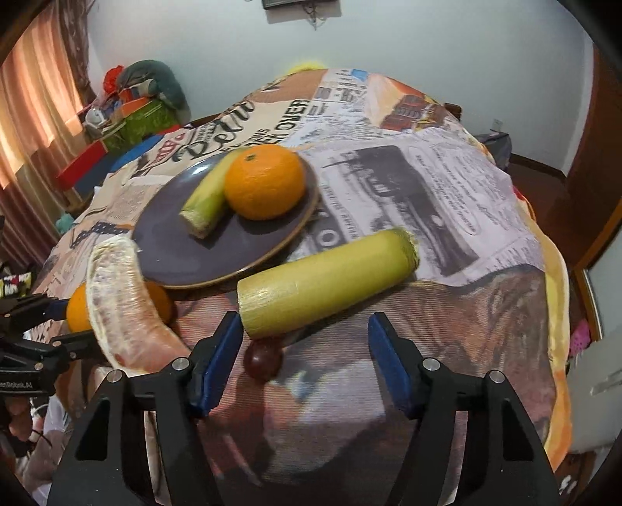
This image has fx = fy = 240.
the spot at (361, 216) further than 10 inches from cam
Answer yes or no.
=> no
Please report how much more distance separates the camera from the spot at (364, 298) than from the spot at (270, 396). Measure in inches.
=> 0.9
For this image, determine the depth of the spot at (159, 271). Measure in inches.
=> 6.9
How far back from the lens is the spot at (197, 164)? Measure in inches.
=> 10.3
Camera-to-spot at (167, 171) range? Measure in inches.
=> 11.6
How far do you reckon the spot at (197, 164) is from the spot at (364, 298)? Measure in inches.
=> 10.0
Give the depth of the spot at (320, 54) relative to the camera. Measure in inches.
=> 39.3
